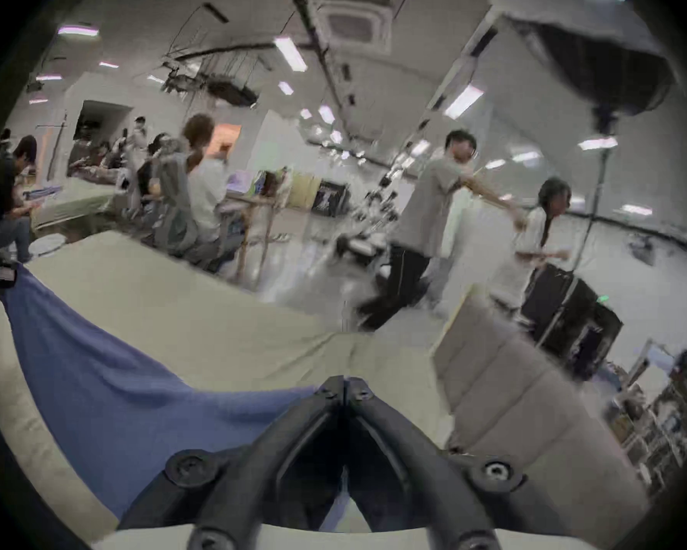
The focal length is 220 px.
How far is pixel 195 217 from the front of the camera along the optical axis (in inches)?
42.59

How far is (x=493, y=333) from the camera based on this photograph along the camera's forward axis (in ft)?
1.752

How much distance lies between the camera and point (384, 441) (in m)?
0.059

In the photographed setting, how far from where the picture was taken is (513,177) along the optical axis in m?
4.189

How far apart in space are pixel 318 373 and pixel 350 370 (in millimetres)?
126

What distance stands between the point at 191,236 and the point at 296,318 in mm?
872

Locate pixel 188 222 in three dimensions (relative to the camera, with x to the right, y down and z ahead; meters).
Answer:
(-0.912, -0.314, 1.071)

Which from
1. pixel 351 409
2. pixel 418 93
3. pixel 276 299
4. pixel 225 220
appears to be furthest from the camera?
pixel 418 93

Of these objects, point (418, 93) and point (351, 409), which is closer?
point (351, 409)

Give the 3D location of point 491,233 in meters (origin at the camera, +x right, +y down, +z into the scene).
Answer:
(1.950, -0.561, 2.455)

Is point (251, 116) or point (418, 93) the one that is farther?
point (251, 116)

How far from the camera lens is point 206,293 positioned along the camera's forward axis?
813 mm

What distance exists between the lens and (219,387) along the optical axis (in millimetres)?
463

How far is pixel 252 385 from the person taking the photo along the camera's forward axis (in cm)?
51.8

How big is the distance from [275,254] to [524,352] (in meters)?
3.112

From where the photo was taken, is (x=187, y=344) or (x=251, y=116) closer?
(x=187, y=344)

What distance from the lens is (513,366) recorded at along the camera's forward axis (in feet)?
1.354

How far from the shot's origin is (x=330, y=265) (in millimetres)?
3524

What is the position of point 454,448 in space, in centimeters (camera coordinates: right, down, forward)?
(31.3, 49.2, 43.9)

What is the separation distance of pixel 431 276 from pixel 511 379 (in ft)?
9.482

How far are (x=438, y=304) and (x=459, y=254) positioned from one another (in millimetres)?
735

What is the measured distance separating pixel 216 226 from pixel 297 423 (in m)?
1.466

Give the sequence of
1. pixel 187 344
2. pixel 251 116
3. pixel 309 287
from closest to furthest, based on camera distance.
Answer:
pixel 187 344 < pixel 309 287 < pixel 251 116
